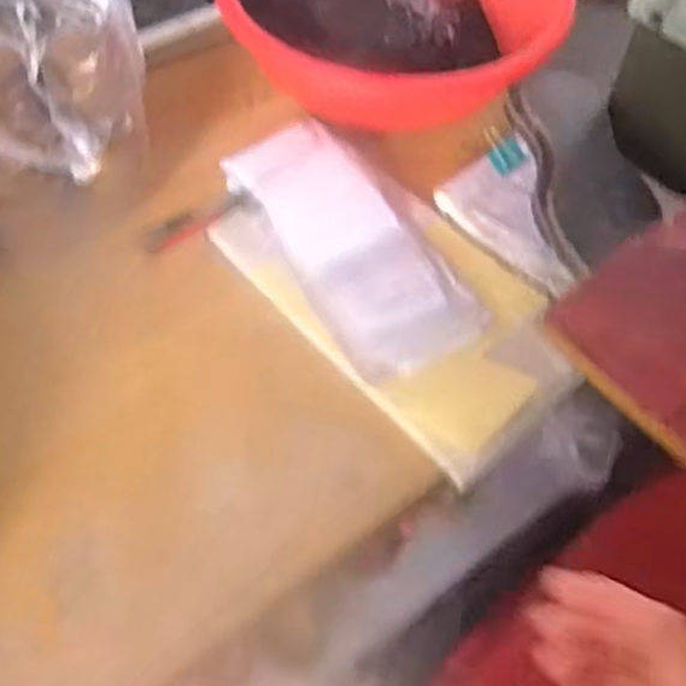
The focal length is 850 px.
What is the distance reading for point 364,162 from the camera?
0.95 m

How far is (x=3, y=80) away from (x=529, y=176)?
56.1cm

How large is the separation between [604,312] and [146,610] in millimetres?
401

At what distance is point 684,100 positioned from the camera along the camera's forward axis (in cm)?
86.4

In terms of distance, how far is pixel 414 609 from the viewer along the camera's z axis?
1157mm

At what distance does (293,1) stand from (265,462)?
22.72 inches

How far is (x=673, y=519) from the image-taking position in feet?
3.23

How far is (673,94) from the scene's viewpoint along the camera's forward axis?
87.3 cm

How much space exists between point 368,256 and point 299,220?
8.1 centimetres

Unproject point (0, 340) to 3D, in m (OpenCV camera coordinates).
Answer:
(-0.323, -0.005, 0.802)

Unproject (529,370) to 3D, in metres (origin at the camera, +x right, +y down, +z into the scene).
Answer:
(0.172, 0.021, 0.811)

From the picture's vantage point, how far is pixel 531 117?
3.081 feet

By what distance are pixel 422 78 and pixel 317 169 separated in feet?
0.51

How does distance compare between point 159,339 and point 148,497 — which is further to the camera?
point 159,339

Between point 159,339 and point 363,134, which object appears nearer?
point 159,339

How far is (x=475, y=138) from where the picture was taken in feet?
3.28

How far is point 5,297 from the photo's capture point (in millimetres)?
825

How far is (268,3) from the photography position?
0.99m

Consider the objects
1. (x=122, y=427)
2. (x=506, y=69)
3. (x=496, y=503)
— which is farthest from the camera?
(x=496, y=503)

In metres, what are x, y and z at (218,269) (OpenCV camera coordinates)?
(-0.125, -0.076, 0.852)

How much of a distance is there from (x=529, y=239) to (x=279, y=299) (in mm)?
272

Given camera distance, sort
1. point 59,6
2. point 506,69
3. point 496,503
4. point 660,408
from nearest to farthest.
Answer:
point 660,408, point 59,6, point 506,69, point 496,503

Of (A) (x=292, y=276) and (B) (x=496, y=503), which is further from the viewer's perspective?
(B) (x=496, y=503)
